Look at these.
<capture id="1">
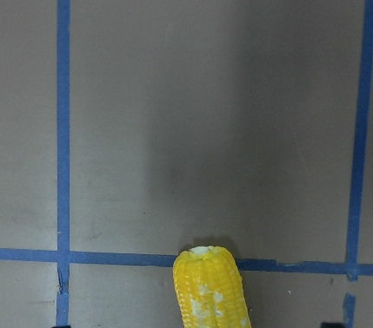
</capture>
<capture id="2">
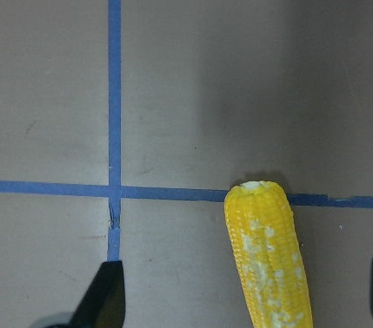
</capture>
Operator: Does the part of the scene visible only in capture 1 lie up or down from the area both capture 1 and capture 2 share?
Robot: up
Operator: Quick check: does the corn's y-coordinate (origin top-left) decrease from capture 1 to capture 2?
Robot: yes
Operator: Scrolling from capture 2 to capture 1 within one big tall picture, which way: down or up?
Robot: up
